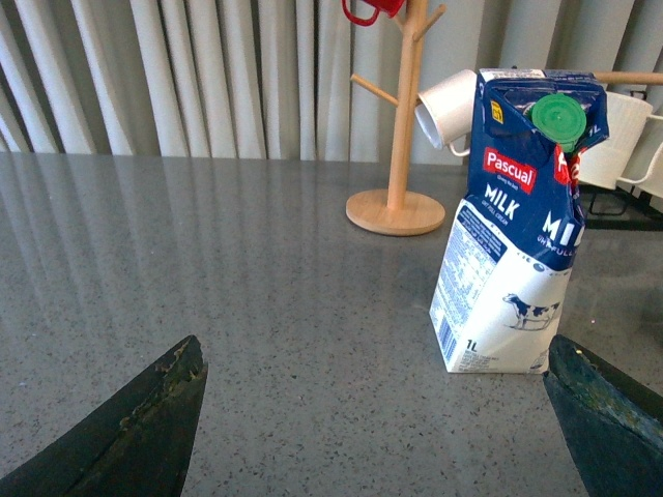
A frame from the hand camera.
the spot at (113, 375) range from camera = 28.6 cm
farther one between the spot at (413, 199) and the spot at (556, 366) = the spot at (413, 199)
depth reading for the spot at (512, 266) = 24.6 cm
camera-nearest of the spot at (366, 191) and the spot at (591, 480) = the spot at (591, 480)
depth of the spot at (276, 28) = 62.8 cm
